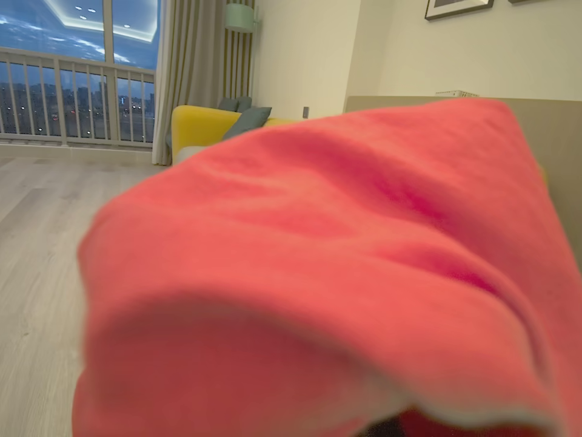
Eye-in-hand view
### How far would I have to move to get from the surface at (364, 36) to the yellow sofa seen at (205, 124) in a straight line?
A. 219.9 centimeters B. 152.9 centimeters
B

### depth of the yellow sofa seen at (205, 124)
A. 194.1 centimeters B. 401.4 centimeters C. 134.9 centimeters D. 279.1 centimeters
D

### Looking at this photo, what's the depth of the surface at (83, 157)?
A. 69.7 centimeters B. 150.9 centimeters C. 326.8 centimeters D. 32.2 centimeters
C

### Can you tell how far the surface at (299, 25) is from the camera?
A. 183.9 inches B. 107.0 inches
B

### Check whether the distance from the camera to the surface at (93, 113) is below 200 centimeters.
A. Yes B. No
B

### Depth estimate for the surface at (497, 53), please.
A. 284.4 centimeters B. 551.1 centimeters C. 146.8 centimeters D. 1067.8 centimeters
C

